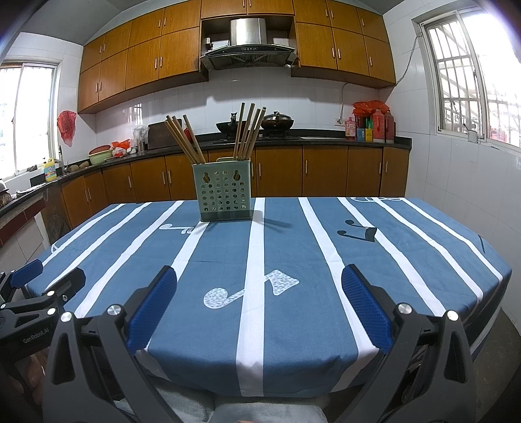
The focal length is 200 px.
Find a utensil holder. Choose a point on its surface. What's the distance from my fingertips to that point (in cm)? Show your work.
Where the fingertips would meet: at (261, 267), depth ≈ 12.9 cm
Utensil holder: at (223, 187), depth ≈ 45.0 cm
Forward = object depth − fingertip depth = 45.0 − 12.9 = 32.1 cm
Right of the fingertips ≈ -8.3 cm
Down from the fingertips ≈ -9.4 cm
Straight-line distance = √(forward² + right² + down²) = √(32.1² + (-8.3)² + (-9.4)²) = 34.5 cm
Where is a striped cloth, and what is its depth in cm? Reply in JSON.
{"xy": [259, 318], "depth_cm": 21.7}
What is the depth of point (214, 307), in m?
0.232
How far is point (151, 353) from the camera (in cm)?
15.9
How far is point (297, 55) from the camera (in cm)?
140.8
